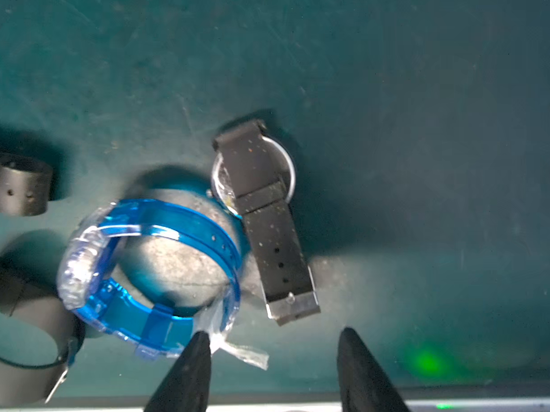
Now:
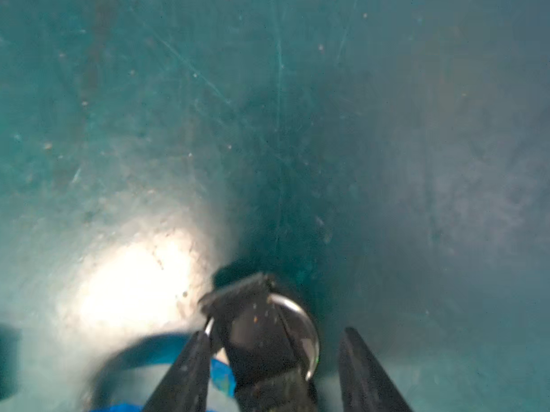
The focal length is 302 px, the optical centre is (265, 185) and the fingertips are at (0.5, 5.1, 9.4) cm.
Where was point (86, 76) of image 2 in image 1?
out of view
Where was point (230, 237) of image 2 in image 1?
[237, 95]
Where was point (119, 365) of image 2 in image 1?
[146, 184]
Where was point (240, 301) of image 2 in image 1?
[239, 137]
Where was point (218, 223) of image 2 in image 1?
[230, 83]
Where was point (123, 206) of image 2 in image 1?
[164, 61]
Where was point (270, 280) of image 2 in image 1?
[260, 123]
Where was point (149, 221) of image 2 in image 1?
[181, 75]
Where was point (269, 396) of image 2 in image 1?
[258, 200]
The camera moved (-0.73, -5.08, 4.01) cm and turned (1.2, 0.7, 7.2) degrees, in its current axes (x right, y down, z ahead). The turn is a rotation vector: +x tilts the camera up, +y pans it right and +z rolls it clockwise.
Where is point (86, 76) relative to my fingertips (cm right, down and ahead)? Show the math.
Match in image 1: out of view, so can't triangulate
Estimated depth ≈ 9.3 cm
Right of the camera ≈ -5.5 cm
Down from the camera ≈ -3.1 cm
From the fingertips = (right, down, depth) - fingertips = (-5.5, -3.1, 9.3) - (0.5, 5.1, 9.4) = (-6.0, -8.2, -0.1) cm
Between the fingers? no
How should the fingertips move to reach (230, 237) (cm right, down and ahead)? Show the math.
Match in image 1: (237, 95)
Lens distortion: small, but non-square pixels can throw off triangulation
Estimated depth ≈ 10.2 cm
Right of the camera ≈ -1.2 cm
Down from the camera ≈ 1.6 cm
From the fingertips = (right, down, depth) - fingertips = (-1.2, 1.6, 10.2) - (0.5, 5.1, 9.4) = (-1.7, -3.5, 0.8) cm
Between the fingers? no
